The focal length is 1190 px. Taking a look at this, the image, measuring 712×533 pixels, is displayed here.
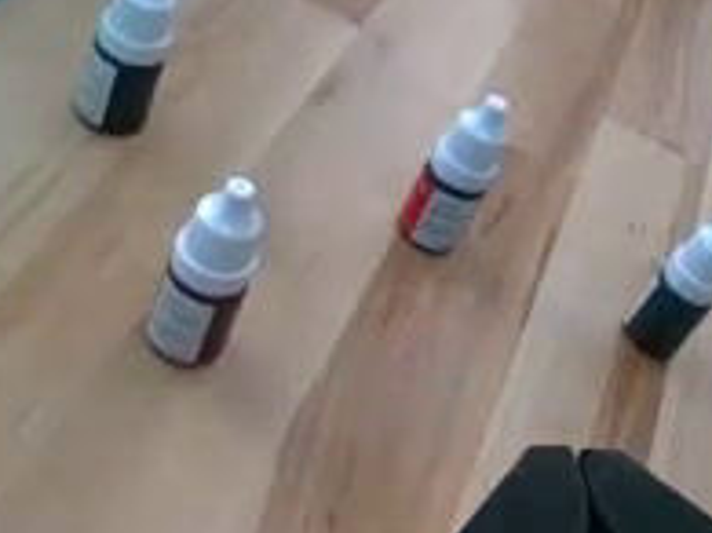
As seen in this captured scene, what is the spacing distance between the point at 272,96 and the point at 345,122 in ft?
0.075

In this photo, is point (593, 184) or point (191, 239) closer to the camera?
point (191, 239)

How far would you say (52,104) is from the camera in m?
0.322

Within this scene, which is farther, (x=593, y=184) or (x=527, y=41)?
(x=527, y=41)

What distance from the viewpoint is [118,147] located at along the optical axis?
0.318 metres

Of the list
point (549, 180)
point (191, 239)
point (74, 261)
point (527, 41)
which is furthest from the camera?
point (527, 41)

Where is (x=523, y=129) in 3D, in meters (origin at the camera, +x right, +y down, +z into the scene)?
(0.057, -0.046, 0.396)

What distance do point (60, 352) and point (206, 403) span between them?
3.3 centimetres

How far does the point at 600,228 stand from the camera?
0.371 m

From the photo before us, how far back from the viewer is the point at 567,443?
0.299 metres

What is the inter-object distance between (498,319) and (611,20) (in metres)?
0.200

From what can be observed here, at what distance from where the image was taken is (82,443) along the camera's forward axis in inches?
9.88

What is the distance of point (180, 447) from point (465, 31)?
22.3cm

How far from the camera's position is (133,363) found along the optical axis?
27.1cm

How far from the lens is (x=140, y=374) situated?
0.881 ft

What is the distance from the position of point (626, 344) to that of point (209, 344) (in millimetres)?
127

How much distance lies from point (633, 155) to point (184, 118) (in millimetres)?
162

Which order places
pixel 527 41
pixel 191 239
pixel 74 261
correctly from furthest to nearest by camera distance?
pixel 527 41
pixel 74 261
pixel 191 239

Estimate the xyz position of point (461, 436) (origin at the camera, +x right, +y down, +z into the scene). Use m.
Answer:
(0.026, 0.042, 0.288)

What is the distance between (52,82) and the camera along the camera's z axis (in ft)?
1.075

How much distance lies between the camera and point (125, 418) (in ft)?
0.851

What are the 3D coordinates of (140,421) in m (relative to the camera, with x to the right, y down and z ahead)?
(-0.046, 0.034, 0.260)

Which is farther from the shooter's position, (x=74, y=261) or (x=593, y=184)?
(x=593, y=184)
